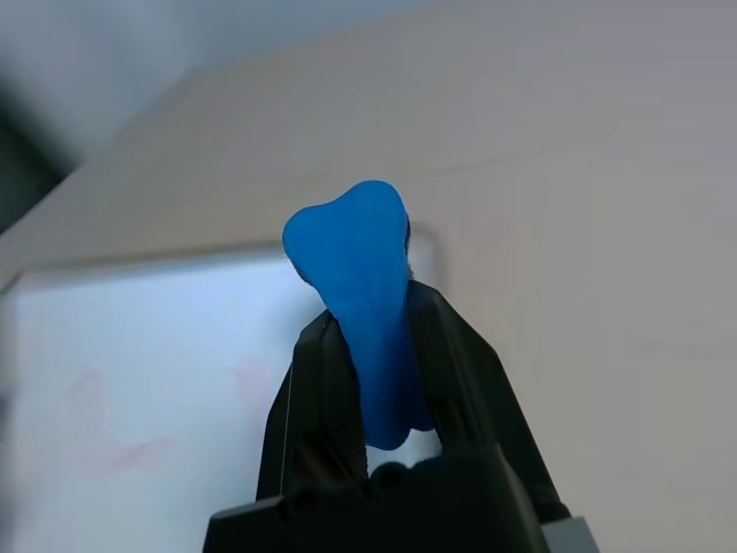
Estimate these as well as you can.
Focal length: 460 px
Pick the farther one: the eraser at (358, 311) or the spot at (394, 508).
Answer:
eraser at (358, 311)
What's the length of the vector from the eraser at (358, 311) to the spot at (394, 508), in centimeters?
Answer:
6.2
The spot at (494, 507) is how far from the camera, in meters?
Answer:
0.060
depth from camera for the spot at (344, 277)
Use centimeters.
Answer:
12.3
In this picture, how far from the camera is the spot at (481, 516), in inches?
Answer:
2.4
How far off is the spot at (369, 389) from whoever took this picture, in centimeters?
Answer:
11.9
